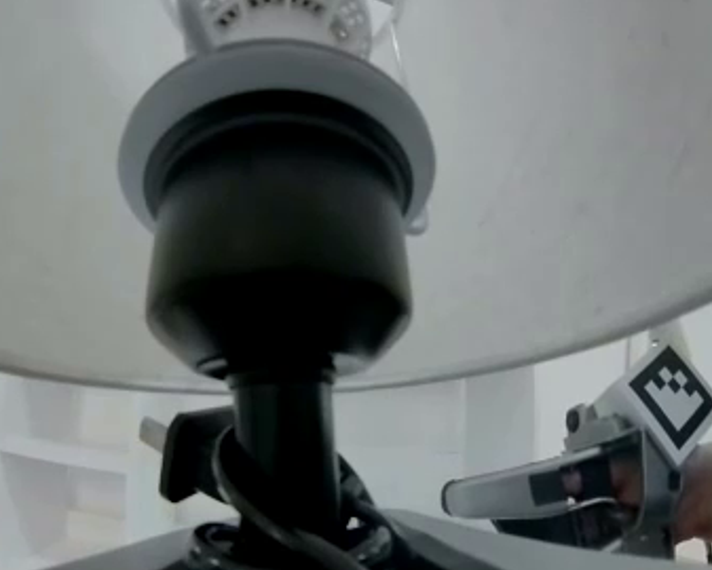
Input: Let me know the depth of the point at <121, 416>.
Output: 56.3cm
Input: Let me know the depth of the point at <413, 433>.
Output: 71.7cm
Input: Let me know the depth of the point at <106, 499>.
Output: 47.6cm
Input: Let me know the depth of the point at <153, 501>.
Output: 39.5cm
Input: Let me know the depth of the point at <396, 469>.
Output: 67.1cm
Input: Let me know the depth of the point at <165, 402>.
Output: 47.8cm
